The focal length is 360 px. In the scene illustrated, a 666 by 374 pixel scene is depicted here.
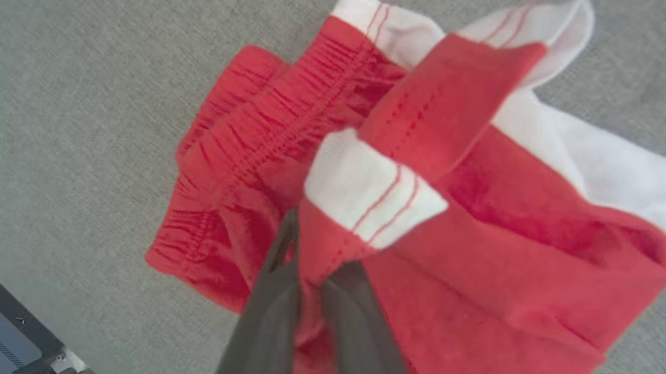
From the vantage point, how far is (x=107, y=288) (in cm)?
16.9

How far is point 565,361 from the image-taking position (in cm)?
12.1

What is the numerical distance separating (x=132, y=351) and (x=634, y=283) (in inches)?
8.34

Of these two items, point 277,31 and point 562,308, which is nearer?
point 562,308

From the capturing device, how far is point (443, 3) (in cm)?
14.1

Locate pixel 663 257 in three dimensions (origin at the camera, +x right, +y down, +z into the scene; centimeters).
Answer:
(10.8, 2.3, 12.5)

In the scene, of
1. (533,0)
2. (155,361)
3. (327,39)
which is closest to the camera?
(327,39)

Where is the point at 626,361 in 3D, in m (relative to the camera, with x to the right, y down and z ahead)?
(0.116, 0.069, 0.150)

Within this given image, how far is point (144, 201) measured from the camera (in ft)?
0.518

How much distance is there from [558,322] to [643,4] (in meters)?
0.122

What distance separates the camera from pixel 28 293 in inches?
7.03

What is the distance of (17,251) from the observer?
0.174m

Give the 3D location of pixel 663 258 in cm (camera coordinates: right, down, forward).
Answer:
(10.8, 2.4, 12.6)

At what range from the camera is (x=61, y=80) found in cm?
15.3

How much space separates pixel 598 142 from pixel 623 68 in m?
0.032

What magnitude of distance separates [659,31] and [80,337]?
293 millimetres

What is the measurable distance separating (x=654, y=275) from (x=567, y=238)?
30mm

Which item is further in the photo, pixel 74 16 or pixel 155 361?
pixel 155 361

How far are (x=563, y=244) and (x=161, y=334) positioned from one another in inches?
6.80

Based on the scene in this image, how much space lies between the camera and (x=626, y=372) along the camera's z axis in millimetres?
151

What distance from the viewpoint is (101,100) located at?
0.153 m

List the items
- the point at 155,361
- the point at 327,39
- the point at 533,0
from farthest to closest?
the point at 155,361 → the point at 533,0 → the point at 327,39

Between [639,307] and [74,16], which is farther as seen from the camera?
[74,16]
